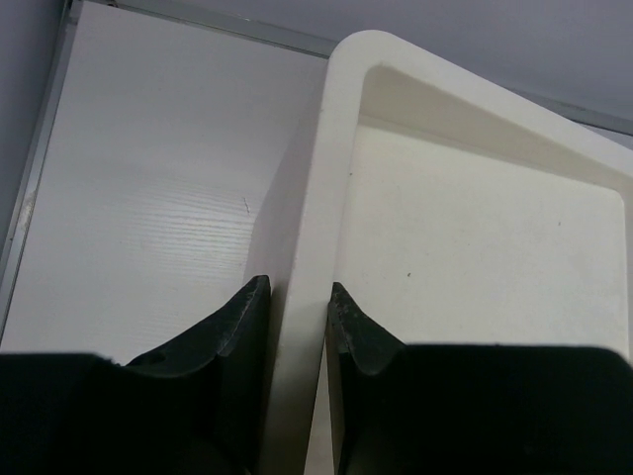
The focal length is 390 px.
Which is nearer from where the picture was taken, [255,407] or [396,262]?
[255,407]

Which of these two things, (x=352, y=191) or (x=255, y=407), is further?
(x=352, y=191)

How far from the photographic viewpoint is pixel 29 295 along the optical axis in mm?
344

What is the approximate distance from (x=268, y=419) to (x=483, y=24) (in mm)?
480

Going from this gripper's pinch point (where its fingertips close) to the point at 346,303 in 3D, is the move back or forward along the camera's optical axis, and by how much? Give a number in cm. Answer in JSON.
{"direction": "back", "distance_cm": 3.6}

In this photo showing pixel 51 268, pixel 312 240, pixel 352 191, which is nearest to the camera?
pixel 312 240

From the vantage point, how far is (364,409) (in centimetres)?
4.9

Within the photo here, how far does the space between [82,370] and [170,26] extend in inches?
18.68

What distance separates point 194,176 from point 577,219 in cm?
33.3

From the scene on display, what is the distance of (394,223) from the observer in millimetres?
146

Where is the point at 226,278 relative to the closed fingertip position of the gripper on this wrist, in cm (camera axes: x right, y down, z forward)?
(-8.0, 1.8, 23.7)

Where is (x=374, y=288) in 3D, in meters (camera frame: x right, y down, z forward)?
(0.023, 0.017, 0.143)

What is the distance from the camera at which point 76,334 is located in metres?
0.347

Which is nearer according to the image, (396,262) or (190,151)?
(396,262)

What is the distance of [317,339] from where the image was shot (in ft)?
0.360

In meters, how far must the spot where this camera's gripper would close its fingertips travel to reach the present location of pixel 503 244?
0.087

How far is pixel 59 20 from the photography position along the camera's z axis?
397mm

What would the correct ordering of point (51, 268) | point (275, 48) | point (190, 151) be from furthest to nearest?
point (275, 48) > point (190, 151) > point (51, 268)

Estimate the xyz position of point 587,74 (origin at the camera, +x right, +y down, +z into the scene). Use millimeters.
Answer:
(355, -217, 491)

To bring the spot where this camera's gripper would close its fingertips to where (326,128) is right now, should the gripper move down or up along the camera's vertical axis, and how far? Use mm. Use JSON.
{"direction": "up", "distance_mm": 51}

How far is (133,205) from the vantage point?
37.7 centimetres

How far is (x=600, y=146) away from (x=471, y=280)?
8.3cm

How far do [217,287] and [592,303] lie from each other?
0.306m

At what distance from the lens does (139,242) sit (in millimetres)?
373

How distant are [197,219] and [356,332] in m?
0.328

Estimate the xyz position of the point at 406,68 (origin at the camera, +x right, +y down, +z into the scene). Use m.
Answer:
(0.032, -0.058, 0.128)

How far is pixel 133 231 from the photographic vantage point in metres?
0.373
